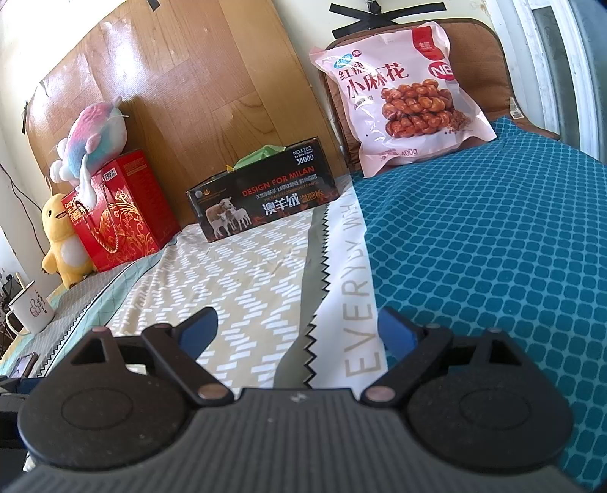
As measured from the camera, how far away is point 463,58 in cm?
35.9

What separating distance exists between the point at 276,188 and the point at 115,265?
407 millimetres

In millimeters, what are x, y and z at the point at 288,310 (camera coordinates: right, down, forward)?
(-5, 48, 193)

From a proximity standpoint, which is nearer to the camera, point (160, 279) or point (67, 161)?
point (160, 279)

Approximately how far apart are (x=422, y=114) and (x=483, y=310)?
292mm

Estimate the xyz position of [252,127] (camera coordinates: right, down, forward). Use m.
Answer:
(-0.078, -0.207, 0.476)

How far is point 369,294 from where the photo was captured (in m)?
0.17

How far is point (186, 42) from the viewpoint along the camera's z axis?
39.3 cm

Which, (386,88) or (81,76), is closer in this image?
(386,88)

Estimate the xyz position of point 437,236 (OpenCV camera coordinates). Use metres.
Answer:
(0.110, -0.004, 0.199)

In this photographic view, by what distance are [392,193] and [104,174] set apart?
1.584ft

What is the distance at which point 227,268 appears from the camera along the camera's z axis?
29.5 centimetres

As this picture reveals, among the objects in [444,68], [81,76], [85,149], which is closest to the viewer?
[444,68]

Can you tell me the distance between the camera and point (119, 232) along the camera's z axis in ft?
1.57

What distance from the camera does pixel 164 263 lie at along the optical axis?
0.38m

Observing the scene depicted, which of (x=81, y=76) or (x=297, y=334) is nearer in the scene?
(x=297, y=334)

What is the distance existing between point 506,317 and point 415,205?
15.3cm

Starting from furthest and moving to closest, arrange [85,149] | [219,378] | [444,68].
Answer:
[85,149], [444,68], [219,378]

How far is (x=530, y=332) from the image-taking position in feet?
0.33

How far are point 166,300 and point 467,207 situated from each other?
317 mm

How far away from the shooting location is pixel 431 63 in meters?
0.32

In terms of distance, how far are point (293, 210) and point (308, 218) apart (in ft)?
0.15

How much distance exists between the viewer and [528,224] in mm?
157
